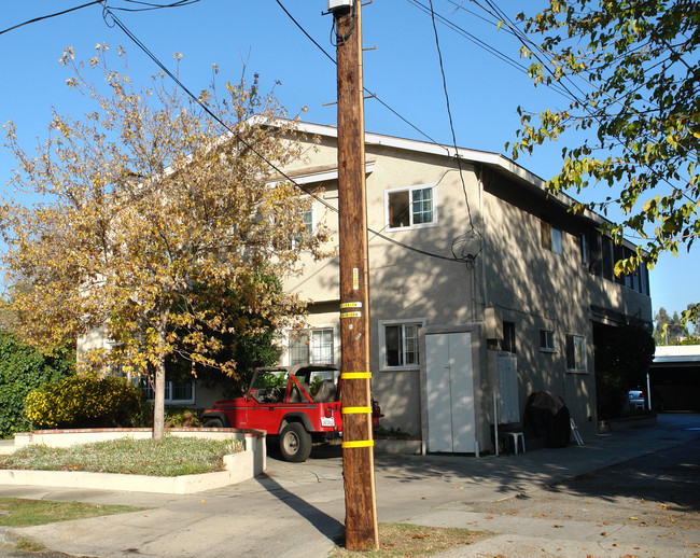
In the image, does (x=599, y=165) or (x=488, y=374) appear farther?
(x=488, y=374)

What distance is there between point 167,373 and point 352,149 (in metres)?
12.2

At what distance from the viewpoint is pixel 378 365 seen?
56.0 ft

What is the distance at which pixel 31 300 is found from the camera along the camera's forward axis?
44.0ft

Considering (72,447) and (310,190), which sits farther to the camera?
(310,190)

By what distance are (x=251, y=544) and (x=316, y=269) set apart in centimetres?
1105

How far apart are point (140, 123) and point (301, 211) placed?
398 cm

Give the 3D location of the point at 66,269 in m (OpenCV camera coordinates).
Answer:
(-5.15, -0.17, 13.14)

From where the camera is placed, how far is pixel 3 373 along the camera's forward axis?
19812 mm

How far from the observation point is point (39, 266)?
541 inches

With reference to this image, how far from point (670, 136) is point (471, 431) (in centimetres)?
900

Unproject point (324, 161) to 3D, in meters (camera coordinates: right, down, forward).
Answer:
(-0.66, -3.05, 18.73)

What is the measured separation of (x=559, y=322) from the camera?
20875 millimetres

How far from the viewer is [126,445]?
44.0 feet

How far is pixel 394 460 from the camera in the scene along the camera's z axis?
49.4ft

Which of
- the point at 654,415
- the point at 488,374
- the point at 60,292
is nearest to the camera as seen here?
the point at 60,292

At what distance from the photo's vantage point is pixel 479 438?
15422mm

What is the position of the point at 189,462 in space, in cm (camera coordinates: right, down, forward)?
(-268, 305, 1203)

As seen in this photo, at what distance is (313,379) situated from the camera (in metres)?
17.1

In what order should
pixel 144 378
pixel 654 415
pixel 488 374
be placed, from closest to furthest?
pixel 488 374 < pixel 144 378 < pixel 654 415

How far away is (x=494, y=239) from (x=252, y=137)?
6.30 meters

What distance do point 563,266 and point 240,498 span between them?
46.7 ft
